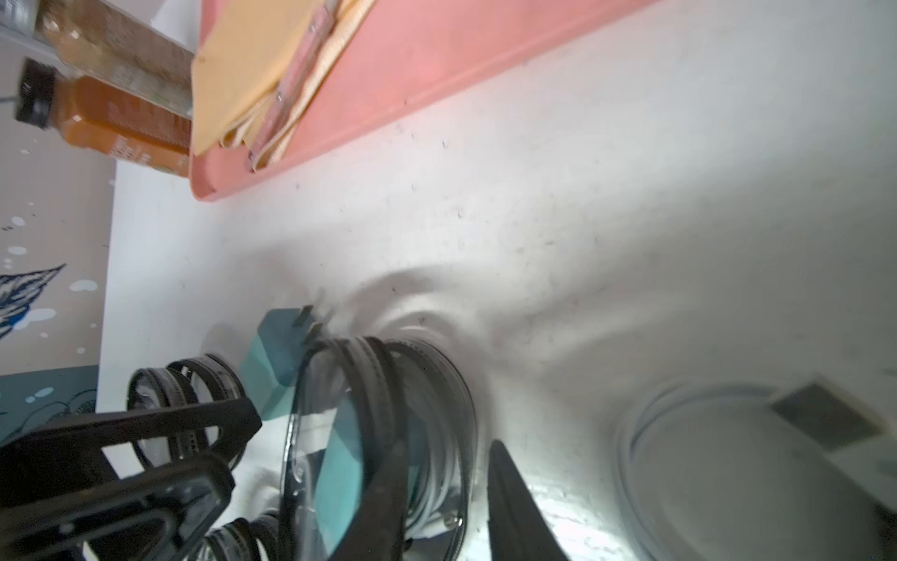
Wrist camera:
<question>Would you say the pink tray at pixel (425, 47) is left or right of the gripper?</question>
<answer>Left.</answer>
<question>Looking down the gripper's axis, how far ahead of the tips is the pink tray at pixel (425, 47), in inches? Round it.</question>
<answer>5 in.</answer>
